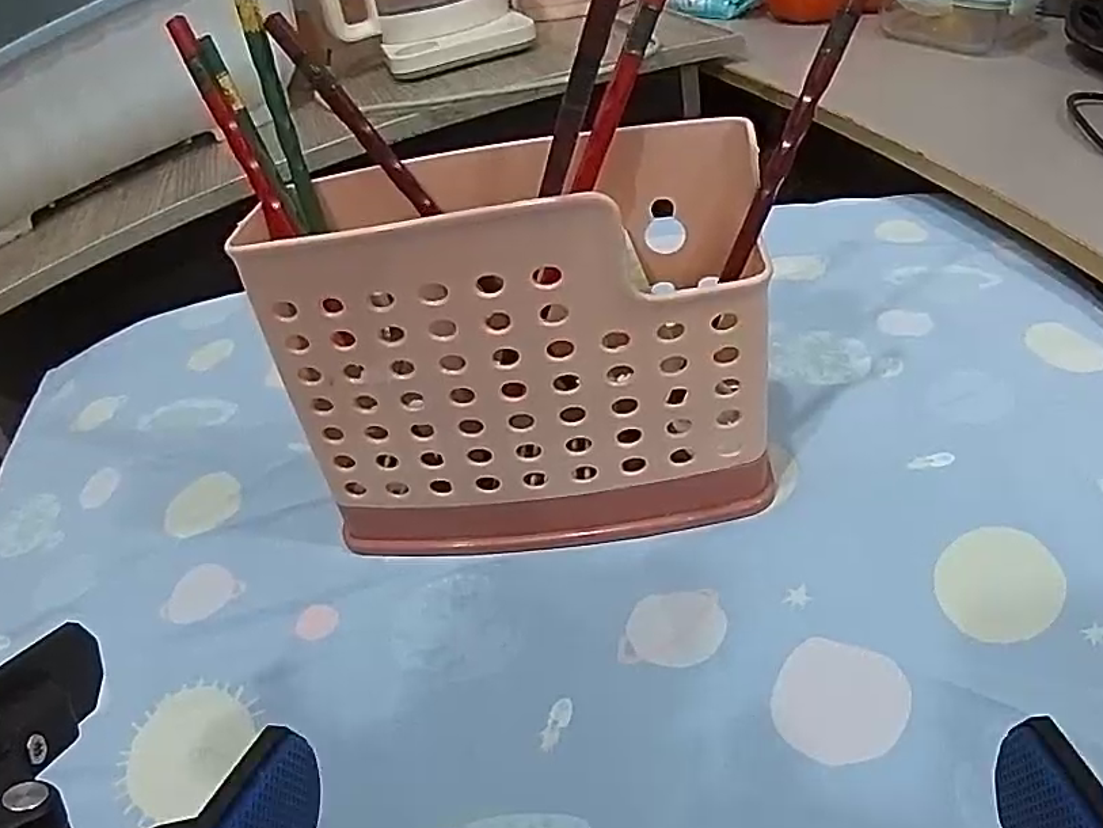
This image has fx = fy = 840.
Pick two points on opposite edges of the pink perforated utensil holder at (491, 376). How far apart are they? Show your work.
Actual size: about 16.1 cm
Edge pixels: (485, 148), (535, 547)
Size in pixels = sqrt((535 - 485)^2 + (547 - 148)^2) = 402 px
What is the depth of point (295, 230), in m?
0.294
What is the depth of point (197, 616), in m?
0.332
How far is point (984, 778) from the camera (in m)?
0.251
